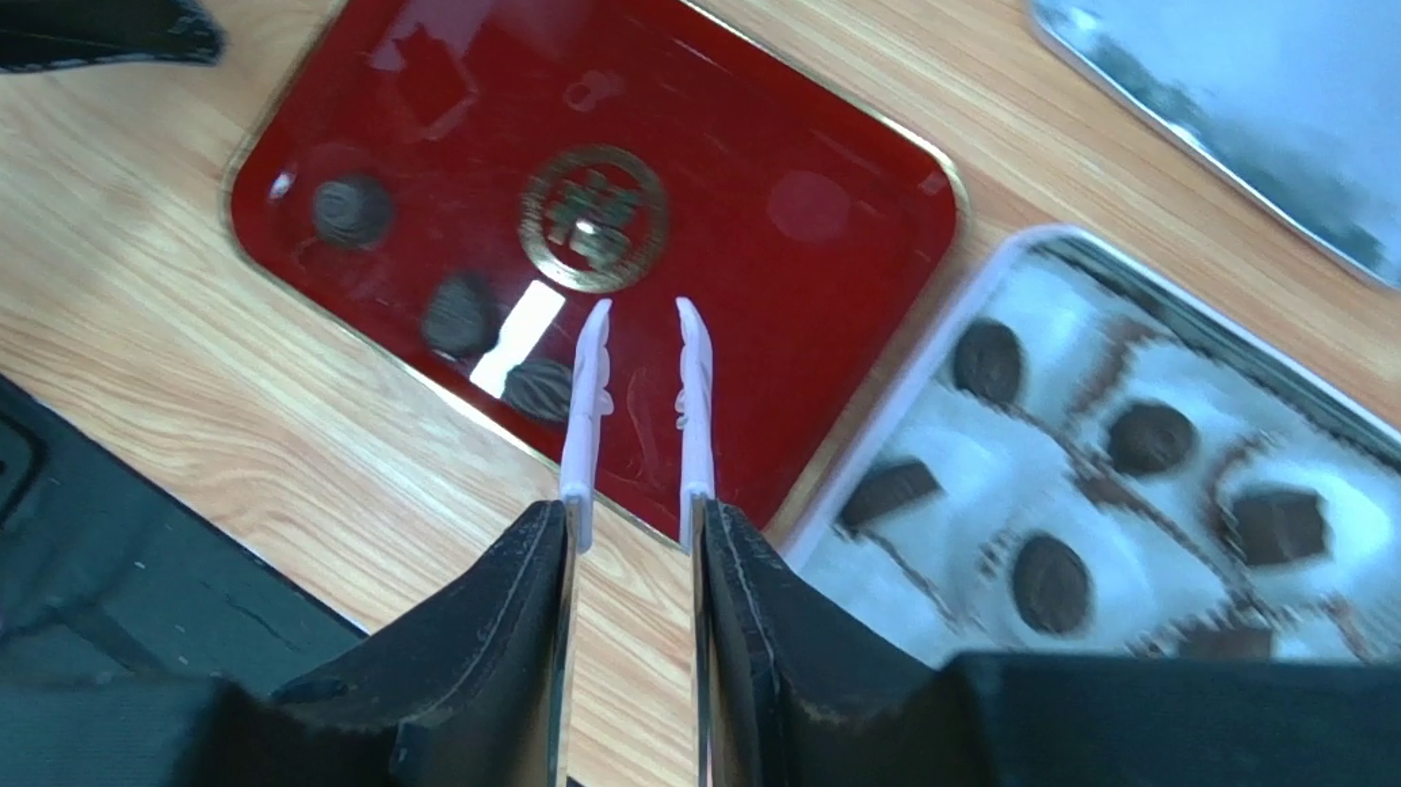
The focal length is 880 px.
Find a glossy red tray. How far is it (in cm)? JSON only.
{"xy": [607, 153], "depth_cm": 32.9}
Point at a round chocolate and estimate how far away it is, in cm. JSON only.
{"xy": [1149, 444], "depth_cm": 29.7}
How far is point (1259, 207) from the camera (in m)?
0.318
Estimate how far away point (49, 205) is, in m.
0.343
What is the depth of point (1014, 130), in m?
0.323
